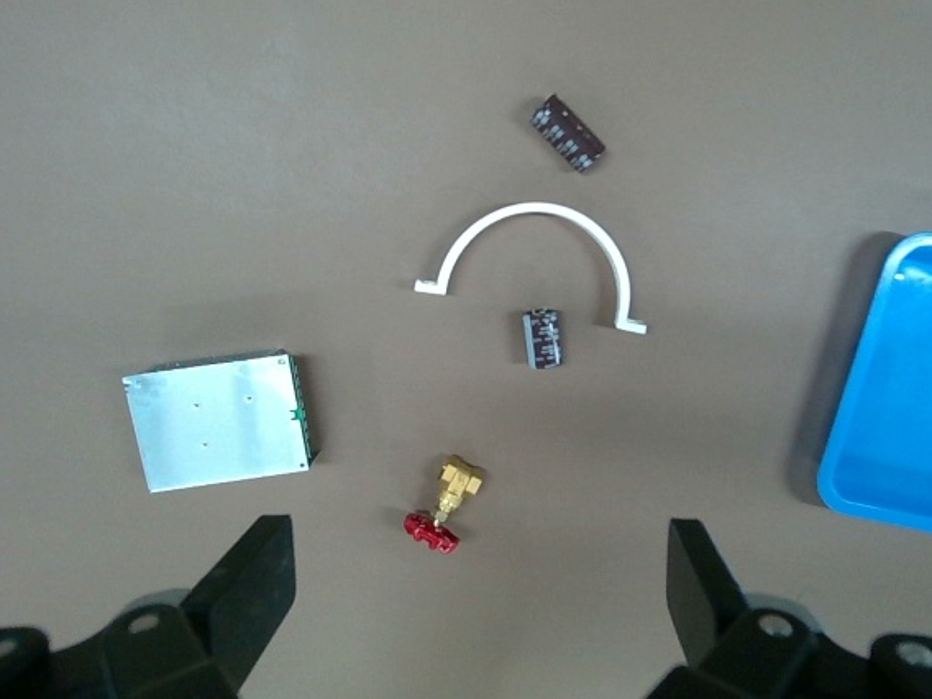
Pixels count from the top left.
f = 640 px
Fingers up or down in cam image for the dark electrolytic capacitor at (542, 320): Up
the dark electrolytic capacitor at (542, 320) lateral offset from jaws: Right: 3 centimeters
the dark electrolytic capacitor at (542, 320) distance from viewpoint: 53 centimeters
